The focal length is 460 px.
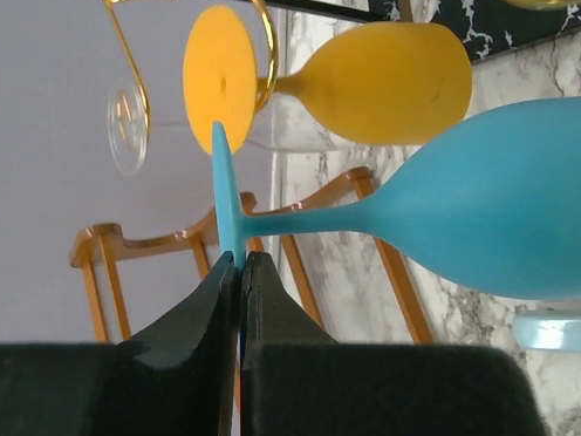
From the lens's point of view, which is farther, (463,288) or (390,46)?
(463,288)

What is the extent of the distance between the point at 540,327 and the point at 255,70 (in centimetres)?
29.5

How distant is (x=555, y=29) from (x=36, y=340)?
0.619 metres

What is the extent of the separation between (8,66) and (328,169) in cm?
38.6

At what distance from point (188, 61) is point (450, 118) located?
169 millimetres

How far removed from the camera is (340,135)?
291 millimetres

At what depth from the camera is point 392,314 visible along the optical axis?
53.9 cm

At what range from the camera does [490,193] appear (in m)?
0.151

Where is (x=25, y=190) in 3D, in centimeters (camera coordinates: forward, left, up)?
(50.6, 30.3, 3.1)

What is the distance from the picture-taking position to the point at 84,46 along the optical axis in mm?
512

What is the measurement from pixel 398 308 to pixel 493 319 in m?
0.114

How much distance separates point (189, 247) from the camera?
1.849ft

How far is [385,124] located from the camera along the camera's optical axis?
28.2 cm

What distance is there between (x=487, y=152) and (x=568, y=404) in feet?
1.127

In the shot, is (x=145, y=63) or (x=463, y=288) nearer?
(x=463, y=288)

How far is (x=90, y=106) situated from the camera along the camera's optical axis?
1.738 ft

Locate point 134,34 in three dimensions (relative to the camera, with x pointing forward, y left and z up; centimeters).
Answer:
(54.1, 19.0, 22.3)

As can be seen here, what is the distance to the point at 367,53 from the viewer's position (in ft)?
0.880

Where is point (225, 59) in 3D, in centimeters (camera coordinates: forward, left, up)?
(22.6, 3.3, 7.9)

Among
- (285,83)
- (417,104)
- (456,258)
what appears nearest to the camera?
(456,258)

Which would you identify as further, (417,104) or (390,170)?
(390,170)

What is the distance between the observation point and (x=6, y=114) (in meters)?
0.479

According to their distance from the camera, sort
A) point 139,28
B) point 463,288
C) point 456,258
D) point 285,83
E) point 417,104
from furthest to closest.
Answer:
point 139,28, point 463,288, point 417,104, point 285,83, point 456,258
